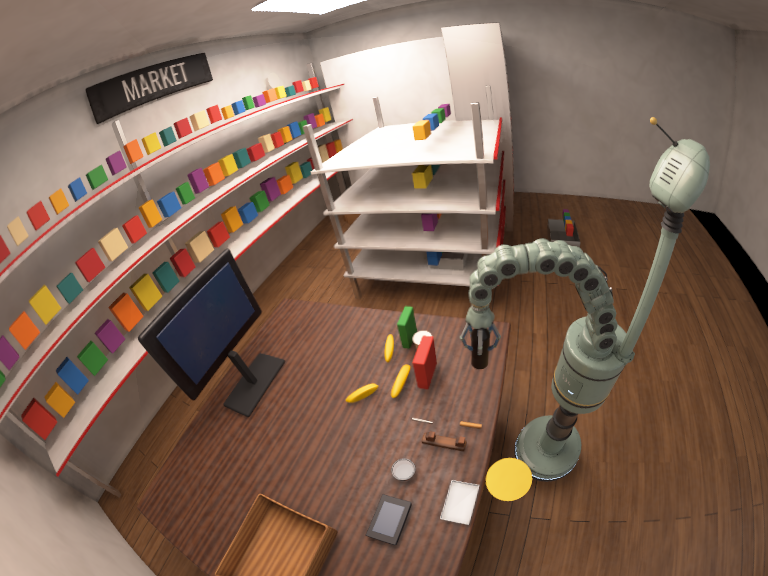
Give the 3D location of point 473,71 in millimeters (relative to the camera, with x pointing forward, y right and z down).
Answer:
(2961, 1005, -2430)

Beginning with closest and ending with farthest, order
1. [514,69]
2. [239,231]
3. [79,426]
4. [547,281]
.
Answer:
[79,426]
[547,281]
[239,231]
[514,69]

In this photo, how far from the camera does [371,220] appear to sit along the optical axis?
11.410 feet

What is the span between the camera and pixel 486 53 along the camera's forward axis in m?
2.767

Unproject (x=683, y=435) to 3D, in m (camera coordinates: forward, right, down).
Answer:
(1.527, 2.306, 1.136)

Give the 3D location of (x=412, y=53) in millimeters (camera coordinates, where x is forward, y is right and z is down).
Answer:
(3633, 394, -3242)

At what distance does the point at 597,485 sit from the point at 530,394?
916 mm

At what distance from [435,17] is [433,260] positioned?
388.4 cm

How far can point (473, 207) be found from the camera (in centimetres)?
246.2

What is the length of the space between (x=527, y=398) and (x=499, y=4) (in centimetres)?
506.7

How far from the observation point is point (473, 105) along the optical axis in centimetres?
191.0

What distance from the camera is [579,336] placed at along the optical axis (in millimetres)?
1118

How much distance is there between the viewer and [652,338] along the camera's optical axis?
2.286 m

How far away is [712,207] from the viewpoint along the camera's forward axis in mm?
3490

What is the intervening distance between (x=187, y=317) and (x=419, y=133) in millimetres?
2130

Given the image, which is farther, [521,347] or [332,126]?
[332,126]

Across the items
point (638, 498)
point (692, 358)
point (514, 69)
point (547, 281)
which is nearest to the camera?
point (638, 498)

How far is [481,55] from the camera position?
2803mm

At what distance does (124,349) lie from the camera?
211.6cm

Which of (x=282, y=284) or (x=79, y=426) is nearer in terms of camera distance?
(x=79, y=426)

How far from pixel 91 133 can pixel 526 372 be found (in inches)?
174.28

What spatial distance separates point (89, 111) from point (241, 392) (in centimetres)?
289.0

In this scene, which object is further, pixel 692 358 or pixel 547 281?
pixel 547 281
